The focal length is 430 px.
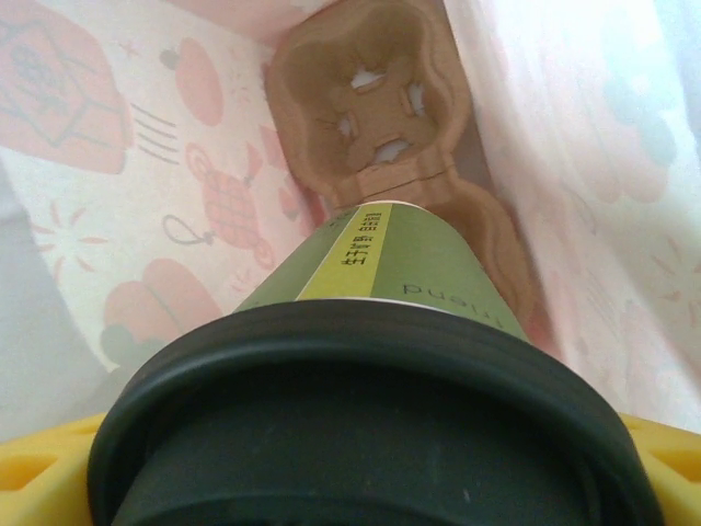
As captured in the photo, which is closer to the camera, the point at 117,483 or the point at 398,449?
the point at 398,449

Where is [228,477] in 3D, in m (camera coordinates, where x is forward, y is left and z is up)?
(0.050, 0.014, -0.025)

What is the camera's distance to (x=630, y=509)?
0.207 feet

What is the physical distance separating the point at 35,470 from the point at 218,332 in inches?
1.70

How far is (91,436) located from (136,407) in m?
0.03

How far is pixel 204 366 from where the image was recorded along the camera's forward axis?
0.186 ft

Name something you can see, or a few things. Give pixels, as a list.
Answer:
- brown pulp carrier (367, 110)

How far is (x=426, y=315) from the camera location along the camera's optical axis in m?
0.06

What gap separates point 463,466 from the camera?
50 mm

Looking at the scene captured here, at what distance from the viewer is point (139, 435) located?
6.7 centimetres

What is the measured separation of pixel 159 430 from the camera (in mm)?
66

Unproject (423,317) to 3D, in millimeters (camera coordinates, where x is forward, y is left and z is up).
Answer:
(59, -11, -7)

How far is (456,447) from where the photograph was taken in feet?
0.17

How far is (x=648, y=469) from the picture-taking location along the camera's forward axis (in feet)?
0.21

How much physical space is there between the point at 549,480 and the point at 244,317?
46 mm

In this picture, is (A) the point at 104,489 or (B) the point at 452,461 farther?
(A) the point at 104,489

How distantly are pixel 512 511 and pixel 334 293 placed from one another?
0.04 metres
